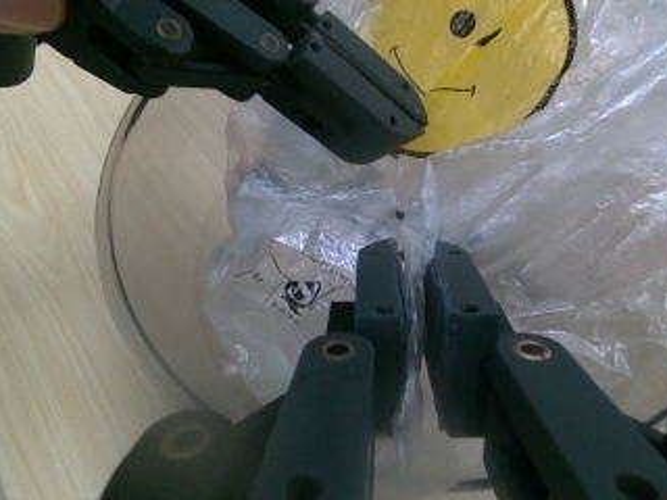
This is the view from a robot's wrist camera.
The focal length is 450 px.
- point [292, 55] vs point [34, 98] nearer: point [292, 55]
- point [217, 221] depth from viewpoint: 307mm
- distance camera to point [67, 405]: 266mm
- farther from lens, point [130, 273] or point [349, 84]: point [130, 273]
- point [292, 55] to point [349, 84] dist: 16mm
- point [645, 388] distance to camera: 214mm
